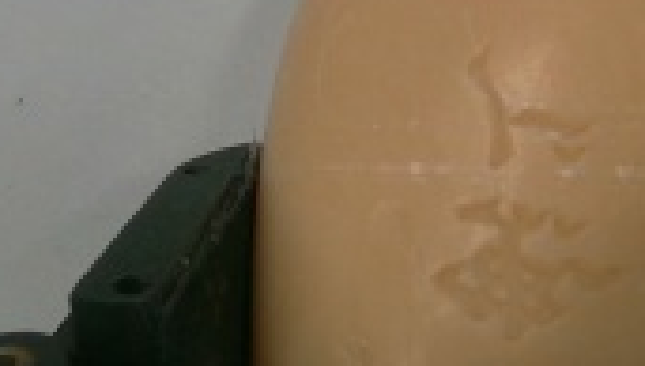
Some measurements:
If you stretched a string from point [58, 115] straight to the soap seen at [511, 250], how long would it be in millimeters? Answer: 74 millimetres.
Could you check if point [107, 349] is closer to the camera than 39 millimetres? (yes/no) Answer: No.
Compute the depth of the soap seen at [511, 250] in camera coordinates. In millimeters, please. Answer: 70 millimetres.
Can you tell me which is farther away, point [58, 115] or point [182, 281]? Answer: Point [58, 115].
How far into the scene is point [382, 284], counting from the camera in millimeters? Answer: 72 millimetres.
I want to know how far point [620, 281] is from the camera. In millimeters, please. Answer: 69 millimetres.
Depth to point [382, 28], please. In millimeters, please. Answer: 81 millimetres.
